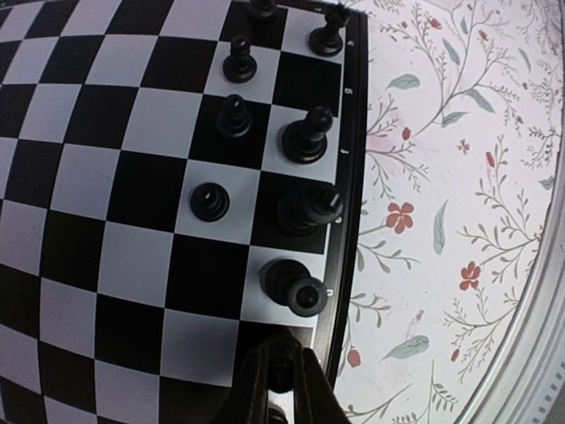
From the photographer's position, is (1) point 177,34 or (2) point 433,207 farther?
(2) point 433,207

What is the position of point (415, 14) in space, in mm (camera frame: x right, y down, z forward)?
(99, -141, 174)

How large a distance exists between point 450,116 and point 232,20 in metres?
0.142

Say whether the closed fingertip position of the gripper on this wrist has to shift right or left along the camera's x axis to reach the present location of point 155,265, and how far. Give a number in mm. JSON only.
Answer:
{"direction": "left", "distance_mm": 51}

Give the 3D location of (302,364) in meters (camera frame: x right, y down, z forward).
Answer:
(0.006, 0.044, 0.077)

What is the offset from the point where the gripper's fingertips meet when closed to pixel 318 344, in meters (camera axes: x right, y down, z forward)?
(0.016, 0.007, 0.027)

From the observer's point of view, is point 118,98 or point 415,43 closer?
point 118,98

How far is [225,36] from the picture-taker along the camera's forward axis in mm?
132

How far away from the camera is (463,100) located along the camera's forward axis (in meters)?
0.169

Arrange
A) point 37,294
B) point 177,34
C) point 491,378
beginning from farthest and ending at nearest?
point 491,378
point 177,34
point 37,294

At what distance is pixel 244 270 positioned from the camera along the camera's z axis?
120mm

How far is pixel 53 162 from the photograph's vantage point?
0.370 feet

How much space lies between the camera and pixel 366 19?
0.486 feet

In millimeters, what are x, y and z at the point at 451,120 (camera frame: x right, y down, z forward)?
(109, -55, 165)

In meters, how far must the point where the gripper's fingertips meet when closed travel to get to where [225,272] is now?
0.042

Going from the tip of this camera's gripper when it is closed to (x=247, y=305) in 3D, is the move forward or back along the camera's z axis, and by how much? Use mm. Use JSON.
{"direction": "forward", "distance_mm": 25}

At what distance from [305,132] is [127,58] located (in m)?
0.097

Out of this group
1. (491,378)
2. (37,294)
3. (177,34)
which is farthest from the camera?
(491,378)

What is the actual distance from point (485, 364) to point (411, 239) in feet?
0.357

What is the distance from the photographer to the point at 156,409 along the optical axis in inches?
4.21

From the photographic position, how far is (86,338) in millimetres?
106

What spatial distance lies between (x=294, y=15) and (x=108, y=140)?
0.375 ft

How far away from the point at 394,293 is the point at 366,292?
0.053 feet

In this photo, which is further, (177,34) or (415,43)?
(415,43)

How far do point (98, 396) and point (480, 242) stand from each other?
0.226 meters

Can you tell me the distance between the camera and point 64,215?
0.111 m

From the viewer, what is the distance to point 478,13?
0.189 metres
